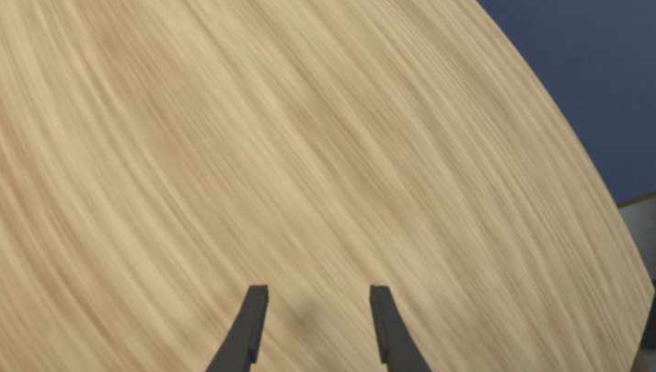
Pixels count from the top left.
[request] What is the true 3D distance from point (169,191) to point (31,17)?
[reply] About 110 mm apart.
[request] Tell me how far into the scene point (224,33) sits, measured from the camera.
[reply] 164 mm.
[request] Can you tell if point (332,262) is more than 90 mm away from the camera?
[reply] Yep
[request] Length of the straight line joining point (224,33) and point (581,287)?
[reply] Best guess: 256 mm.
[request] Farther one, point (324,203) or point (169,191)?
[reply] I'd go with point (324,203).
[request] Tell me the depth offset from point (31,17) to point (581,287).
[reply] It's 80 mm deeper.
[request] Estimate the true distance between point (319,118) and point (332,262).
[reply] Estimated: 63 mm.
